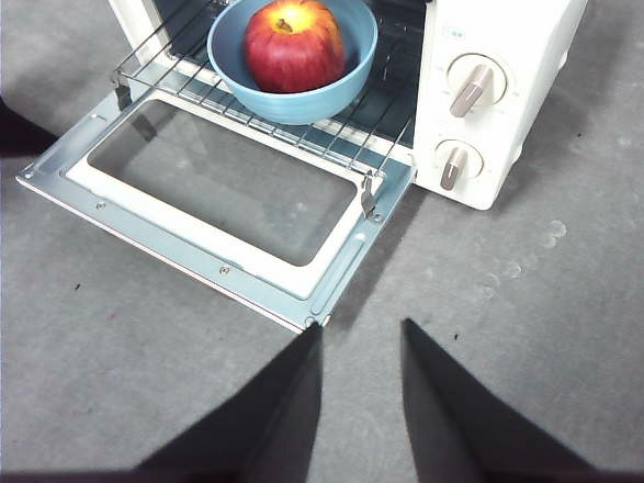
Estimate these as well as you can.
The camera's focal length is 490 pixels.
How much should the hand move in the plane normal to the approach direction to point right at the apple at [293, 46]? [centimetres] 4.6 centimetres to the left, 5.9 centimetres up.
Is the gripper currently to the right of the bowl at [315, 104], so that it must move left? Yes.
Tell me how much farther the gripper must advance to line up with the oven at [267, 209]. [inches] Approximately 12.0 inches.
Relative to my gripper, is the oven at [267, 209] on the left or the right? Left.
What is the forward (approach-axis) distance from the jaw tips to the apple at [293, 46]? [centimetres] Approximately 25.4 centimetres.
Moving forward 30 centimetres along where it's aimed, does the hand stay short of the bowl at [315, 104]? No.
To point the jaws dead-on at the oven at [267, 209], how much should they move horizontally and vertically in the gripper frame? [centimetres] 8.2 centimetres to the left, 7.9 centimetres down.
